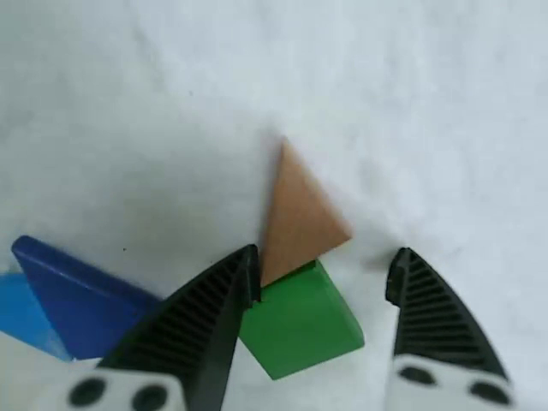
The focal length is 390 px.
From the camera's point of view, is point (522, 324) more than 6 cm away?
Yes
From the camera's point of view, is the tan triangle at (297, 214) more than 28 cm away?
No
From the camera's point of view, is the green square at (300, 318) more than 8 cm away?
Yes
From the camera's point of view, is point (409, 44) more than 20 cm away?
No
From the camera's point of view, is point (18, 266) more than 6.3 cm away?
Yes
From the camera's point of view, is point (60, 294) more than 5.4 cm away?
Yes
